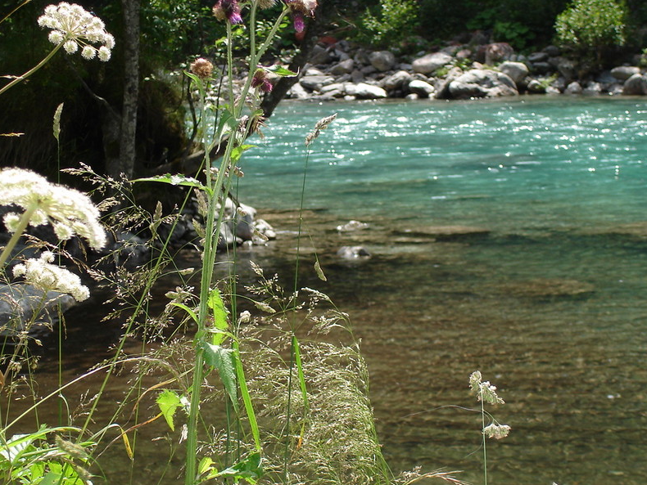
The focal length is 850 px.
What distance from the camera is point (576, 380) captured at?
4.25 metres

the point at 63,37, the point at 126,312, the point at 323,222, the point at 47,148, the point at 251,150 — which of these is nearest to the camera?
the point at 63,37

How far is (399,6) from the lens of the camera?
26647 millimetres

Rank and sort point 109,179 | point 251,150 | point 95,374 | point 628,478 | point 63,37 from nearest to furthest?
1. point 63,37
2. point 109,179
3. point 628,478
4. point 95,374
5. point 251,150

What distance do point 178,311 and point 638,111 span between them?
14.3 m

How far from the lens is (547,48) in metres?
24.1

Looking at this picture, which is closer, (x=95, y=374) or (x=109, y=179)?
(x=109, y=179)

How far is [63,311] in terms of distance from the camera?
5.19 meters

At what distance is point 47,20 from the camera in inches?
75.1

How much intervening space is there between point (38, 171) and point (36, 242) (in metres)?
4.94

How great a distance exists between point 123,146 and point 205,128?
513 centimetres

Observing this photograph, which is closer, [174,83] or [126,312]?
[126,312]

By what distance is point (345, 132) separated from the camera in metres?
15.7

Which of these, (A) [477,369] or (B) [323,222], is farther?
(B) [323,222]

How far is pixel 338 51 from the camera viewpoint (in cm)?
2639

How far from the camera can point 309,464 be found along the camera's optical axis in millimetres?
1924

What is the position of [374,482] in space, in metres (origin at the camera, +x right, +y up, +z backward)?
(0.13, -0.60, -2.11)

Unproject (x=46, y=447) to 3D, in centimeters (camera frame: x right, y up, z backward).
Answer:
(-53, -39, -161)

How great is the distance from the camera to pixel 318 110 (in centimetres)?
1901

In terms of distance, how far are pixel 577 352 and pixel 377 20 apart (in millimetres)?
23945

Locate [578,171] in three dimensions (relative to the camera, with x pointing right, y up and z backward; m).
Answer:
(3.38, 0.94, -11.21)

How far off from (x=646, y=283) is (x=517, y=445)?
2881mm

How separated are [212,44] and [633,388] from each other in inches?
193
